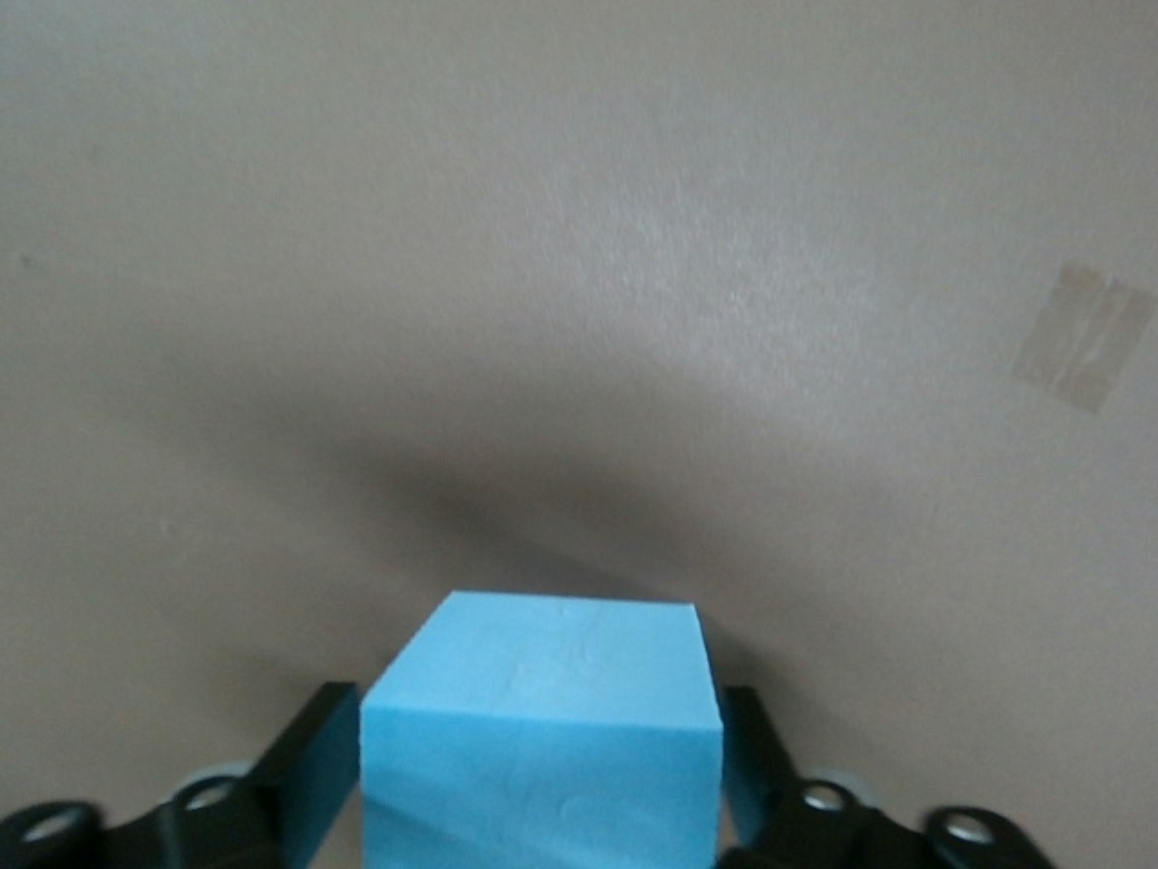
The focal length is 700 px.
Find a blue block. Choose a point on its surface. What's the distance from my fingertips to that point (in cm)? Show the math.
Where the fingertips would meet: at (540, 707), depth: about 16.4 cm
Blue block: at (545, 734), depth: about 12.1 cm
Ahead = object depth - fingertip depth = 12.1 - 16.4 = -4.3 cm
Right of the fingertips: about 0.4 cm
Down from the fingertips: about -1.2 cm
Straight-line distance = sqrt(ahead^2 + right^2 + down^2) = sqrt((-4.3)^2 + 0.4^2 + (-1.2)^2) = 4.5 cm
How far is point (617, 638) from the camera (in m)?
0.15
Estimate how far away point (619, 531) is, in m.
0.17
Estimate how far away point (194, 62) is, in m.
0.16
